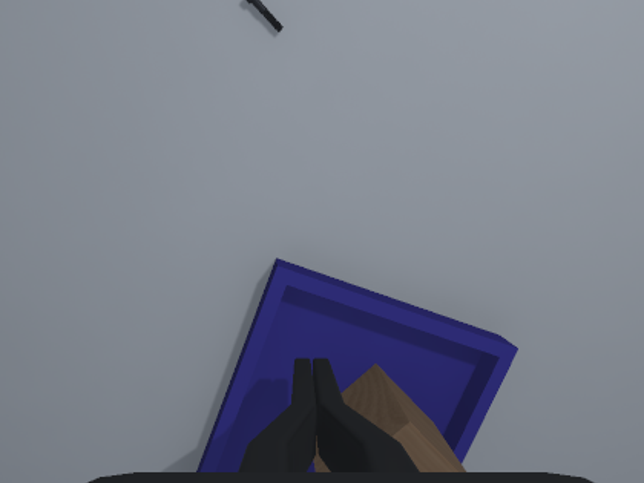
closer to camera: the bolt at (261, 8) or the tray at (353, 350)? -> the bolt
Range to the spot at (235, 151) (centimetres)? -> about 15.9 cm
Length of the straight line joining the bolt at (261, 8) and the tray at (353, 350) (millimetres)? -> about 148 mm
